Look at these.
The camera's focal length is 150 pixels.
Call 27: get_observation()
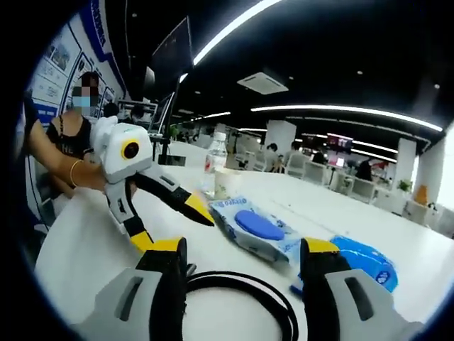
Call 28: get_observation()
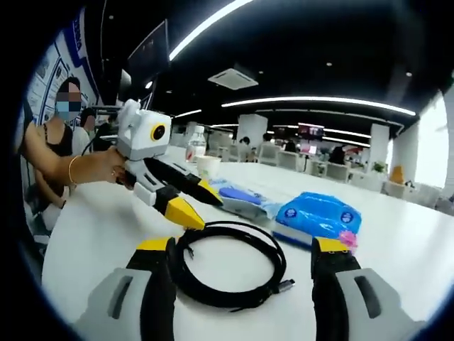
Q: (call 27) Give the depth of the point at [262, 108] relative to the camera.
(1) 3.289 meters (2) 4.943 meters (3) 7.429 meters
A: (2)
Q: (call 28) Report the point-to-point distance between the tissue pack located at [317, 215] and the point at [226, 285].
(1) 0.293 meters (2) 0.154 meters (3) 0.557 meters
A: (2)
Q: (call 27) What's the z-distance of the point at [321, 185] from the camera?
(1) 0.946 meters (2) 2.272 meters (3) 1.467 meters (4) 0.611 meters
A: (2)
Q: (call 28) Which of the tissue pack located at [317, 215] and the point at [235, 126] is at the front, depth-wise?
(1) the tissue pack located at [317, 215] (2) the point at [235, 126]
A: (1)
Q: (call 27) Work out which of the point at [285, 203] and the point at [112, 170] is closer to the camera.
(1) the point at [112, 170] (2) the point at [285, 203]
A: (1)
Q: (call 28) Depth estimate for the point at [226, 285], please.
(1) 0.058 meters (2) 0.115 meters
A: (2)
